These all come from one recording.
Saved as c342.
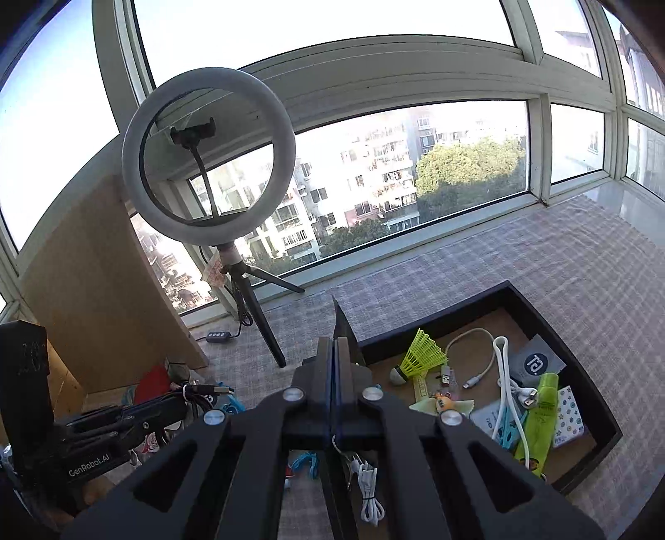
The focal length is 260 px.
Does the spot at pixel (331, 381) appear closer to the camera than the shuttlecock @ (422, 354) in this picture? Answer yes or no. yes
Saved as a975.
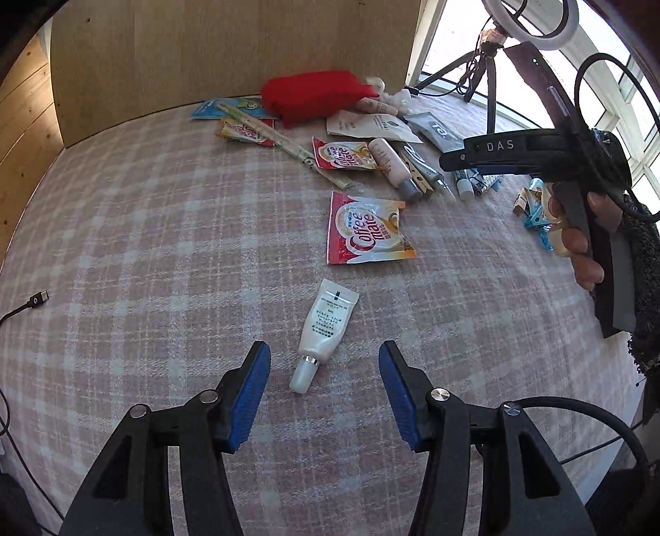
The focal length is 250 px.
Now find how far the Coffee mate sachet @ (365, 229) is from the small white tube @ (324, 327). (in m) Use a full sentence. A string stretched from the small white tube @ (324, 327) to the Coffee mate sachet @ (365, 229) would measure 0.080 m.
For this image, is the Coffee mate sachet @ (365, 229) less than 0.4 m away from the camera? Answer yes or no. yes
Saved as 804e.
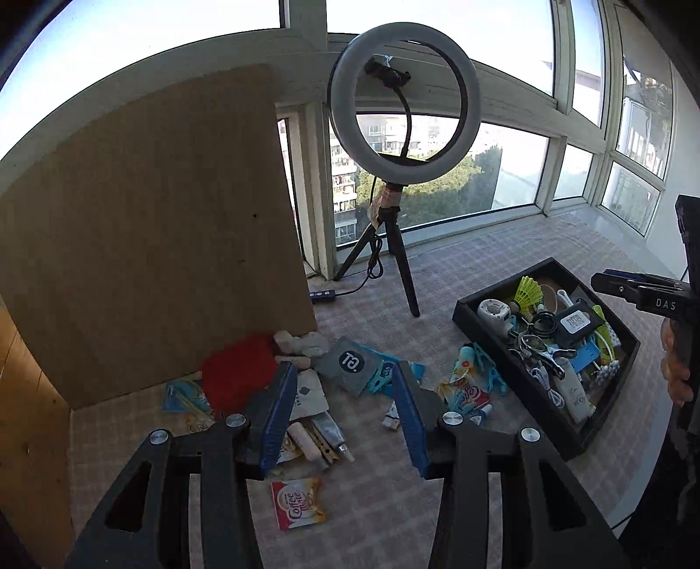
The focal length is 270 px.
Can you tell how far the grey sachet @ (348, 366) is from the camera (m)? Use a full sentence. Along the camera's viewing axis, the grey sachet @ (348, 366) is 0.380 m out.
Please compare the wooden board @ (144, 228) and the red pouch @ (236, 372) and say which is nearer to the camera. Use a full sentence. Comparing the wooden board @ (144, 228) with the red pouch @ (236, 372), the nearer to the camera is the wooden board.
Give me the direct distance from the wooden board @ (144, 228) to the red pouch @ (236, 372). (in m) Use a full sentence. The distance separating the wooden board @ (144, 228) and the red pouch @ (236, 372) is roughly 0.231 m.
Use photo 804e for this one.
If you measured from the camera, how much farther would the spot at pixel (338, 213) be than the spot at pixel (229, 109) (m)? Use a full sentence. With the spot at pixel (229, 109) set to zero depth, the spot at pixel (338, 213) sits at 0.280 m.
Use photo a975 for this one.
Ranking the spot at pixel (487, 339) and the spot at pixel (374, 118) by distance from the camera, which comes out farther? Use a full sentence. Between the spot at pixel (487, 339) and the spot at pixel (374, 118), the more distant from the lens is the spot at pixel (374, 118).
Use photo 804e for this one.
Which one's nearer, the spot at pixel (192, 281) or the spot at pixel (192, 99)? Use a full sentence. For the spot at pixel (192, 281) versus the spot at pixel (192, 99), closer to the camera is the spot at pixel (192, 99).
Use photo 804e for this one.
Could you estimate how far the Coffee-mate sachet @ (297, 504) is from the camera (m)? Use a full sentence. The z-distance from the camera to the Coffee-mate sachet @ (297, 504) is 0.244 m.
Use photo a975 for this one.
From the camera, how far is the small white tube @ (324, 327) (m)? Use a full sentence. The small white tube @ (324, 327) appears at a camera distance of 0.139 m.
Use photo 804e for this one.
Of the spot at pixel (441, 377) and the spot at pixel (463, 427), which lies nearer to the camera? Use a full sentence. Between the spot at pixel (441, 377) and the spot at pixel (463, 427), the lens is nearest to the spot at pixel (463, 427).
